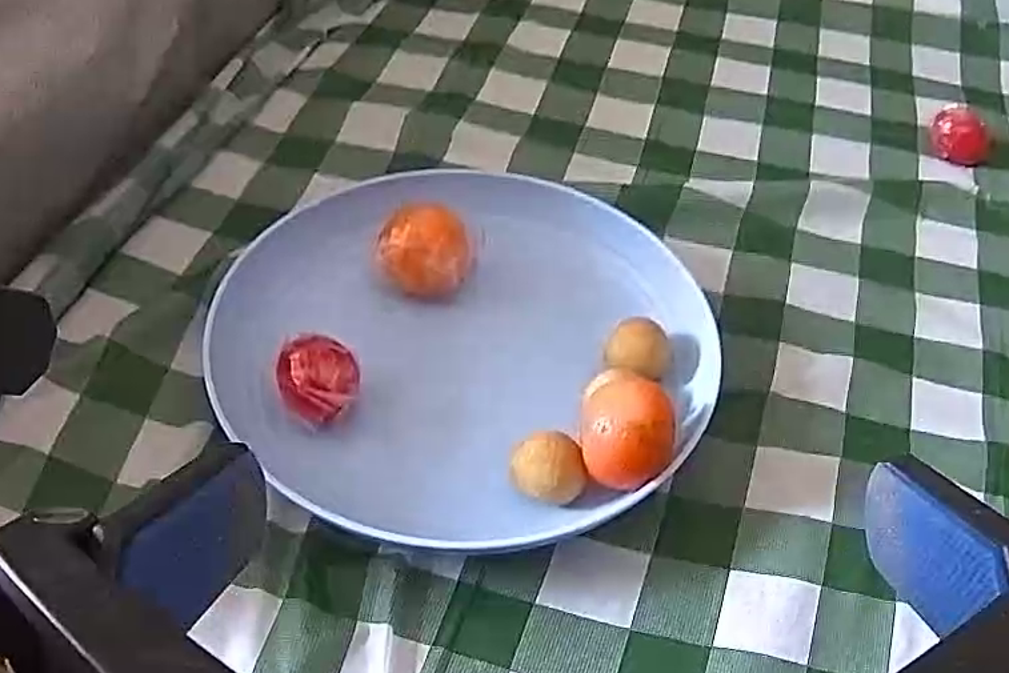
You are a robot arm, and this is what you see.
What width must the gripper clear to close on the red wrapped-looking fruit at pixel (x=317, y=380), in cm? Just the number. 3
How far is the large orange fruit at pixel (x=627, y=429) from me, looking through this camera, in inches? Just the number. 13
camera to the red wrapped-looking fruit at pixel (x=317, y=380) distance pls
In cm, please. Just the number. 35
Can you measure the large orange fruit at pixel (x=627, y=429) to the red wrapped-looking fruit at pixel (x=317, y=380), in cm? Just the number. 11
